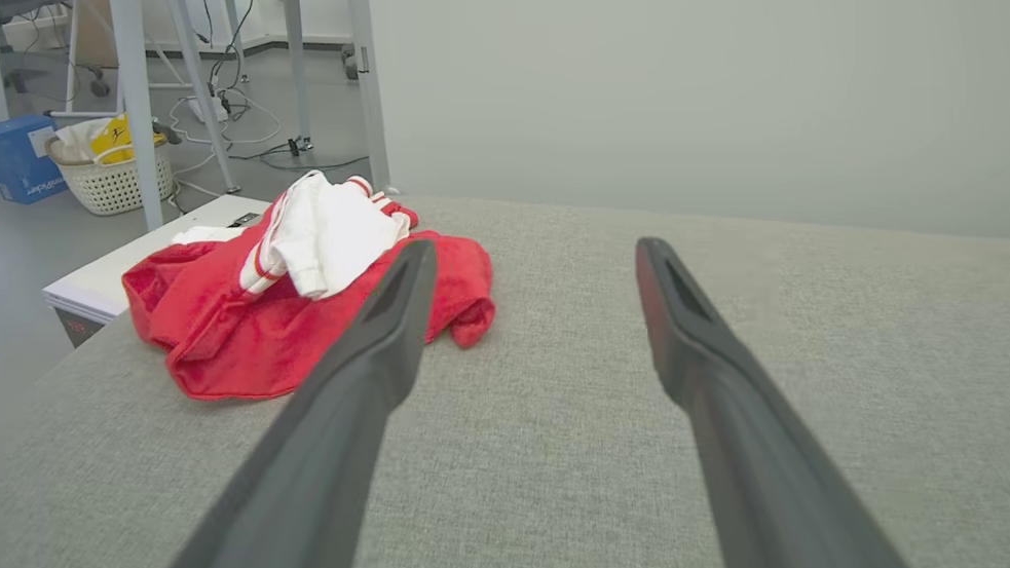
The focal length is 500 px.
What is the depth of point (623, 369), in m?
0.285
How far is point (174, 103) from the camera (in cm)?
209.3
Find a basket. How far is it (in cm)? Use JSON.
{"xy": [102, 183], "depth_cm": 116.9}
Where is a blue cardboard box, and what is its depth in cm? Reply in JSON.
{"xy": [29, 180], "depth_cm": 124.8}
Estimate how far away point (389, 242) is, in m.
0.340
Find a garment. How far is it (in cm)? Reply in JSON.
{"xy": [244, 334], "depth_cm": 27.2}
